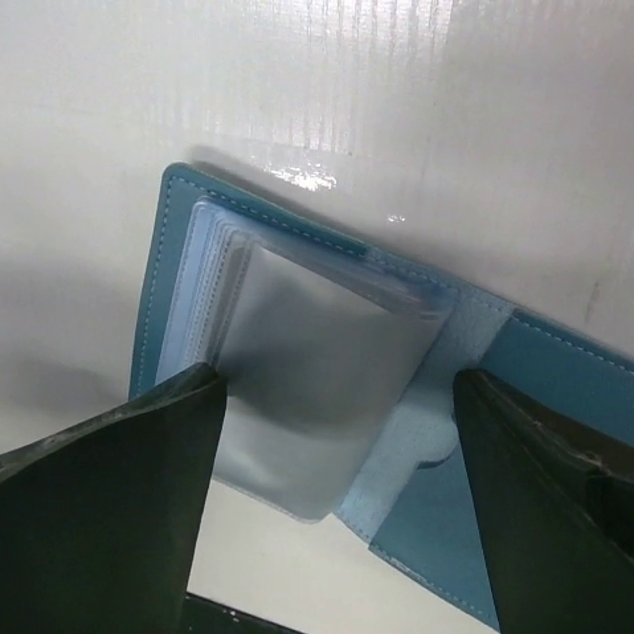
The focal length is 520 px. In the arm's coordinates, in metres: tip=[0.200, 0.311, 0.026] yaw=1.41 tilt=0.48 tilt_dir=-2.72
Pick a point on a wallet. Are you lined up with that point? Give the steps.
Wallet: at (339, 338)
Where the gripper would land: (347, 383)
Gap right in the picture ~ -0.001 m
Gap up in the picture ~ 0.015 m
Picture right, in the arm's axes = (cos(yaw), sin(yaw)) = (cos(1.41), sin(1.41)) = (0.160, 0.987)
Picture up, in the arm's axes = (-sin(yaw), cos(yaw)) = (-0.987, 0.160)
Move = gap right * picture right + gap up * picture up = -0.001 * (0.160, 0.987) + 0.015 * (-0.987, 0.160) = (-0.015, 0.001) m
Goal = tip + move = (0.200, 0.311) + (-0.015, 0.001) = (0.185, 0.312) m
Length of the move = sqrt((-0.015)**2 + 0.001**2) = 0.015 m
Lined up (within 0.02 m)? 0.015 < 0.02, so yes
